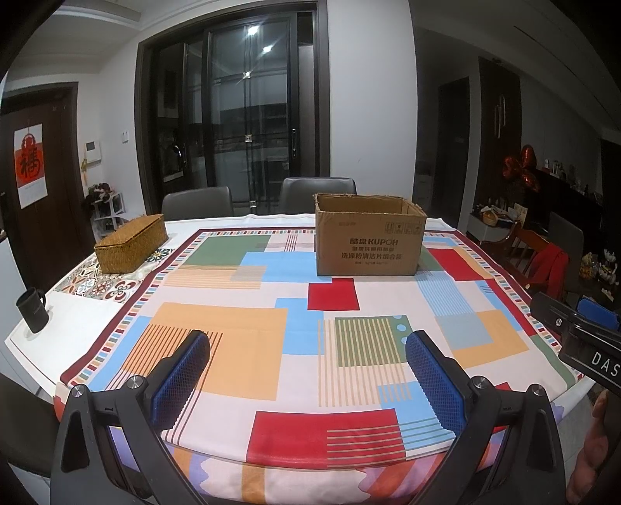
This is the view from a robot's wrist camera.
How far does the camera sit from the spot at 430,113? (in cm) about 280.1 centimeters
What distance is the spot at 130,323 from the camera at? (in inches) about 14.8 inches
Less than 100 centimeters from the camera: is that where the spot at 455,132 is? no
